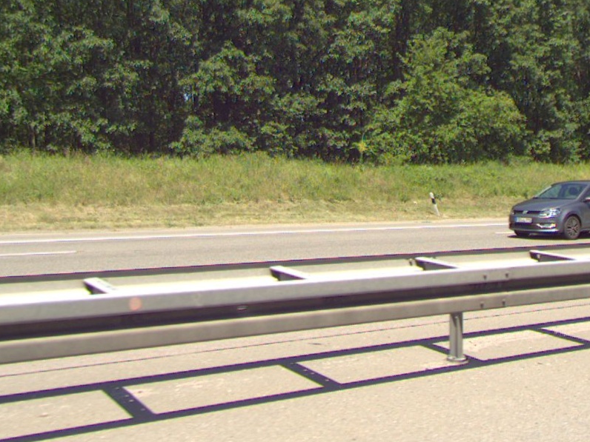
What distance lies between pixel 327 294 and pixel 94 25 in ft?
126

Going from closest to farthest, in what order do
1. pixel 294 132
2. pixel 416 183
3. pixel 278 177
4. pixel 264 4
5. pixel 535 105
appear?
pixel 278 177 < pixel 416 183 < pixel 264 4 < pixel 294 132 < pixel 535 105

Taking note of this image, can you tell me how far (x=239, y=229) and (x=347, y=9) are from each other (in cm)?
3020

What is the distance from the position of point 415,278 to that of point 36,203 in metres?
20.6

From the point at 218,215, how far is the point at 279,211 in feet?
8.89

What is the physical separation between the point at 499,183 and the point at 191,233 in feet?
70.1

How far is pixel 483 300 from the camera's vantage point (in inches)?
209

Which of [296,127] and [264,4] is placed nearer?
[264,4]

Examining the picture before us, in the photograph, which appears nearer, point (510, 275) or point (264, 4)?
point (510, 275)

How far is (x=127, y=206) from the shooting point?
24799 millimetres

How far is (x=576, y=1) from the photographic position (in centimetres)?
5809

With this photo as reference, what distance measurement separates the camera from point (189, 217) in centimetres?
2446

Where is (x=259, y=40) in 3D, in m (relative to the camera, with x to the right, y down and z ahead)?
(-1.95, -9.52, 39.35)

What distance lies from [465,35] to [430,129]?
29.8 feet

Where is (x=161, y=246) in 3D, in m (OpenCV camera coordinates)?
(-2.71, 0.48, 14.71)

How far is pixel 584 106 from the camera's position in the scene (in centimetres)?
5806

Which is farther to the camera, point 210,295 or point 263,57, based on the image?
point 263,57

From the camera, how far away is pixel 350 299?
4725 millimetres

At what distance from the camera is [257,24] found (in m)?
44.6

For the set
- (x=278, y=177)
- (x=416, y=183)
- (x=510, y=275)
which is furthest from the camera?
(x=416, y=183)

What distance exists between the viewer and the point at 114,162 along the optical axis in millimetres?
27214

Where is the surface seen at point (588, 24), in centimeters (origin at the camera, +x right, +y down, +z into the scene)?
(2610, -1684, 6484)

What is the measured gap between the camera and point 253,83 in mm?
39487
